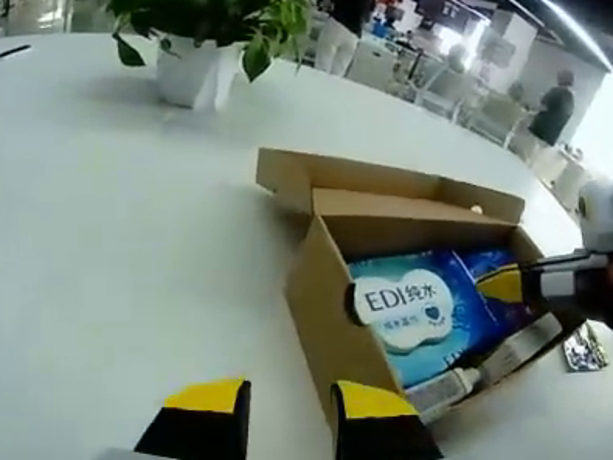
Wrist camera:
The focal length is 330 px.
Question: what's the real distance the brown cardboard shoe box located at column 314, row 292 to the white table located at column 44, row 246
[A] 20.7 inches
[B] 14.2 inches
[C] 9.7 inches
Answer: [C]

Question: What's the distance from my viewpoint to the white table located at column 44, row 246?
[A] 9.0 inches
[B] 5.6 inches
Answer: [A]

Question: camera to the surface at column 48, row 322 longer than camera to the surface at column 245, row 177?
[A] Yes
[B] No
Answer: [B]

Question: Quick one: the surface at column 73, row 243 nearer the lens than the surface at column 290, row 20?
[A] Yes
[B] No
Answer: [A]

